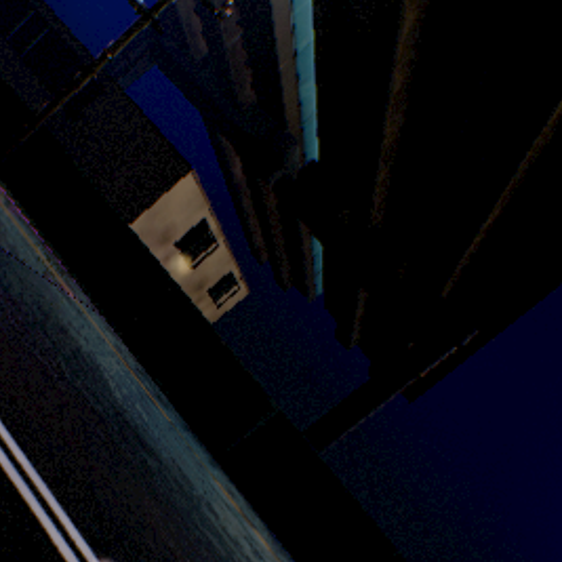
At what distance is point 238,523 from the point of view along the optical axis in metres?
8.34

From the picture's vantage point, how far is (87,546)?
11.5ft

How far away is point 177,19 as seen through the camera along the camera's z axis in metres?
47.8

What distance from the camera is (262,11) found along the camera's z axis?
1579 inches

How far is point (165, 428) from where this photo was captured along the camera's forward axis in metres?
8.70

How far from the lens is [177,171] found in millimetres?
23799

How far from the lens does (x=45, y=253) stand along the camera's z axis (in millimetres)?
10913
